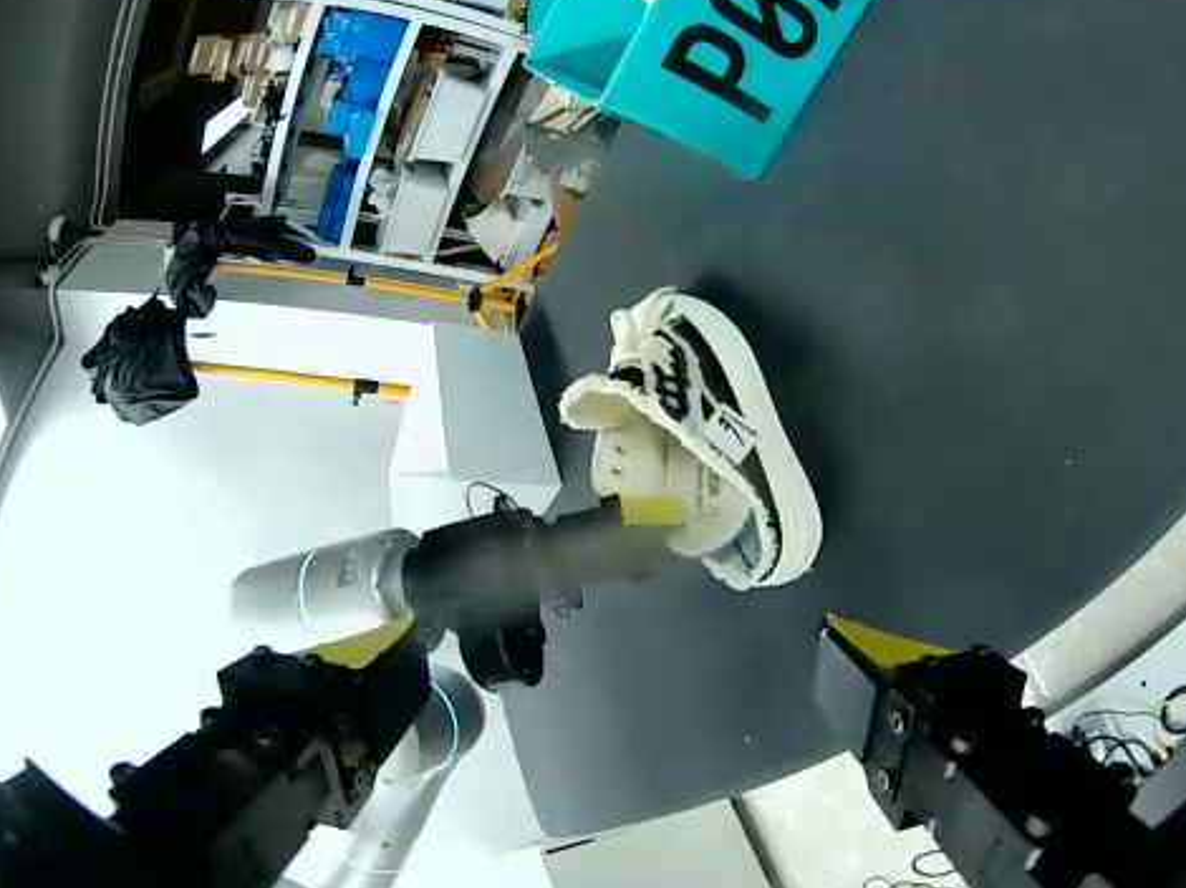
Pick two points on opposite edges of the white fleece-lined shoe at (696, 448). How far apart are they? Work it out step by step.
True size ≈ 13.9 cm
Opposite edges: (598, 494), (776, 411)
Size in pixels = √((776 - 598)² + (494 - 411)²) = 196 px
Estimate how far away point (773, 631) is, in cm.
35.3
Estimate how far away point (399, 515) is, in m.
0.89
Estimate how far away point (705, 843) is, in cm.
110.1
